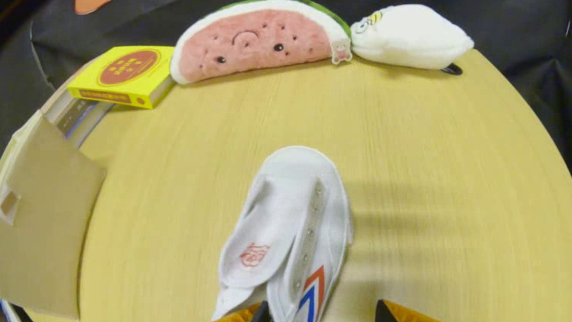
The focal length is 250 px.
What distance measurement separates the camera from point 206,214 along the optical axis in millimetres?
236

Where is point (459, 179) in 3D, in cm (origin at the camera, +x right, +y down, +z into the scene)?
(18.3, 1.6, 21.4)

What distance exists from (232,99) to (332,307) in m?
0.332

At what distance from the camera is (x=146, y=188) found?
27.5 centimetres

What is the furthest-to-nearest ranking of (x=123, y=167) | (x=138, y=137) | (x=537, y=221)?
(x=138, y=137), (x=123, y=167), (x=537, y=221)

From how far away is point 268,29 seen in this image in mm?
323

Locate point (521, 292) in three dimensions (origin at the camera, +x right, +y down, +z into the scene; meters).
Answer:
(0.225, 0.137, 0.117)

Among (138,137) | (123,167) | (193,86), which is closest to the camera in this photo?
(123,167)

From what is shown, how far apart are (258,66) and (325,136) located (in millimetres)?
202

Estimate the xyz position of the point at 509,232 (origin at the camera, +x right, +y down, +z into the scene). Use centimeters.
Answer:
(22.6, 7.4, 16.2)

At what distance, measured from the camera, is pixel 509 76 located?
49.4 cm

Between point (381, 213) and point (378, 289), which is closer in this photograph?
point (378, 289)

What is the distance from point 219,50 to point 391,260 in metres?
0.391

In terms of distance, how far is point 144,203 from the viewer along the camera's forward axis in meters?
0.260

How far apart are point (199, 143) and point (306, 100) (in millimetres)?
155

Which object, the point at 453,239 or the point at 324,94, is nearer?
the point at 453,239

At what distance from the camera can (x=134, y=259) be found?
214 mm

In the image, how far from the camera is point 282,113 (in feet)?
1.041

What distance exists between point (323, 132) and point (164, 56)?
42.0 centimetres

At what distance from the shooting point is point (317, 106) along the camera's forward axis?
0.317 metres

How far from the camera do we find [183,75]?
38.2 centimetres

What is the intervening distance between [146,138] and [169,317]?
0.289 meters
